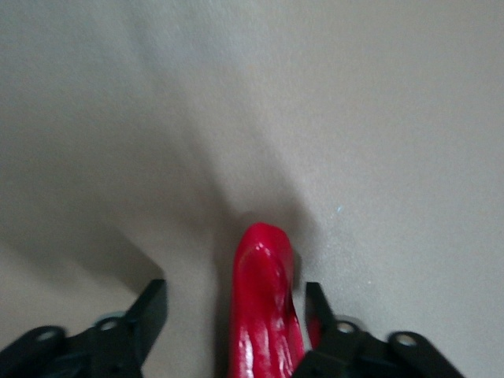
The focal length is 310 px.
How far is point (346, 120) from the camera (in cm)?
14.2
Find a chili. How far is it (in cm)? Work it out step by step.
Location: (264, 299)
Edges: (231, 300), (292, 301)
Span in the image = sqrt((292 - 231)**2 + (301 - 300)**2) = 61 px
True span ~ 2.8 cm
Distance from the camera = focal length * true span / span in the image = 310 * 2.8 / 61 = 14.2 cm
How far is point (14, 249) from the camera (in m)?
0.140
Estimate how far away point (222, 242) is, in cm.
15.0
